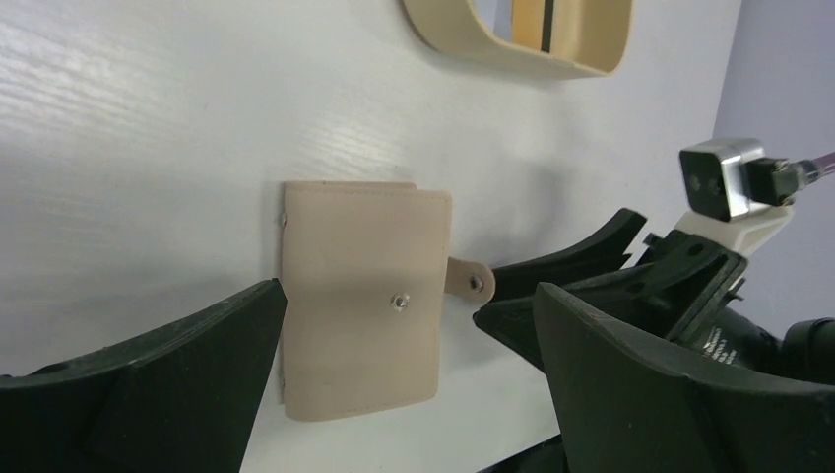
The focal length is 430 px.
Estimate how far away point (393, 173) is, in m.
0.222
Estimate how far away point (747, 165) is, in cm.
21.8
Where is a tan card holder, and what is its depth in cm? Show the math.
Pixel: (369, 268)
Endpoints: (387, 183), (387, 408)
Size in the image = 408 - 183 = 225 px
Real size ≈ 11.4 cm
Depth = focal length * real size / size in the image = 430 * 11.4 / 225 = 21.8 cm
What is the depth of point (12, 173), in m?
0.120
